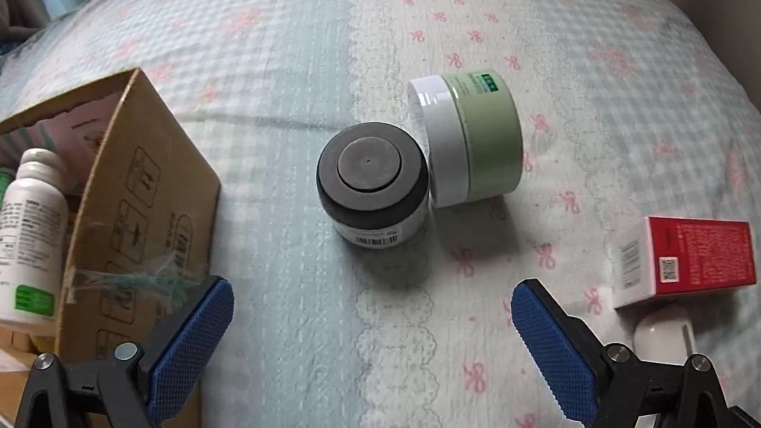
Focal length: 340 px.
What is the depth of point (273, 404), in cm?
13.8
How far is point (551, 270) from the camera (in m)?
0.161
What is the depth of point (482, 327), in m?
0.151
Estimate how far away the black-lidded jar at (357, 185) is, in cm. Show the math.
True size ≈ 5.0 cm
Endpoints: (317, 185), (428, 185)
Apparent size = 428 - 317 = 111 px
Distance from the camera = focal length · true size / apparent size = 340 · 5.0 / 111 = 15.3 cm
